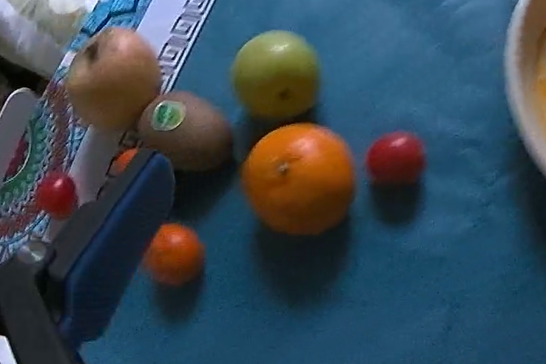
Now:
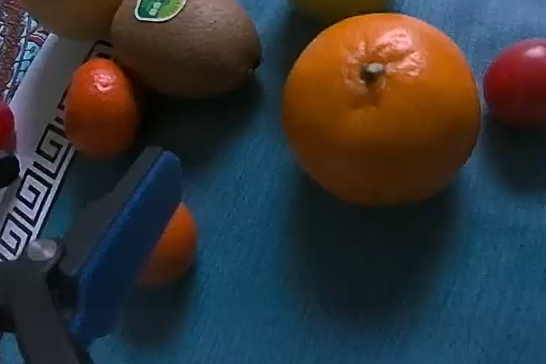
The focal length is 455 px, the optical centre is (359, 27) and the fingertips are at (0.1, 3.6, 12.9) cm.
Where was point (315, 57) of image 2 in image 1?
[256, 156]
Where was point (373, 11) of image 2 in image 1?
[294, 120]
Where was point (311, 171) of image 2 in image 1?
[261, 216]
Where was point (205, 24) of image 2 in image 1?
[197, 128]
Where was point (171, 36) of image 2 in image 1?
[177, 138]
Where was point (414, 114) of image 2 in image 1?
[307, 190]
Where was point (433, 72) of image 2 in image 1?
[319, 166]
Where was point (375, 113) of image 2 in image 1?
[286, 190]
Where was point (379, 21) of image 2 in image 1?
[294, 131]
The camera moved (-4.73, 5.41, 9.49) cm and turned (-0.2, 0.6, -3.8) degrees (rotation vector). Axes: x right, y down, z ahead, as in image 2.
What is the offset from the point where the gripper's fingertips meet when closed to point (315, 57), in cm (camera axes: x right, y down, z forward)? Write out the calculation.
Same point in image 1: (256, 156)
Lens distortion: too large to triangulate
Estimated depth ≈ 13.0 cm
Right of the camera = (x − centre x) × depth ÷ focal length = (315 − 359) × 13.0 ÷ 455 = -1.3 cm
Down from the camera = (y − centre y) × depth ÷ focal length = (57 − 27) × 13.0 ÷ 455 = 0.9 cm
Offset = (right, down, depth) − fingertips = (-1.3, 0.9, 13.0) − (0.1, 3.6, 12.9) = (-1.4, -2.7, 0.1) cm
Would the fingertips close on that exact spot? no
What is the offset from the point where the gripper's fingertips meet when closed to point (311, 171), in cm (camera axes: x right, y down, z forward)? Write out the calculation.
Same point in image 1: (261, 216)
Lens distortion: too large to triangulate
Estimated depth ≈ 13.1 cm
Right of the camera ≈ -1.5 cm
Down from the camera ≈ 4.3 cm
Offset = (right, down, depth) − fingertips = (-1.5, 4.3, 13.1) − (0.1, 3.6, 12.9) = (-1.6, 0.7, 0.2) cm
Would the fingertips close on that exact spot? yes
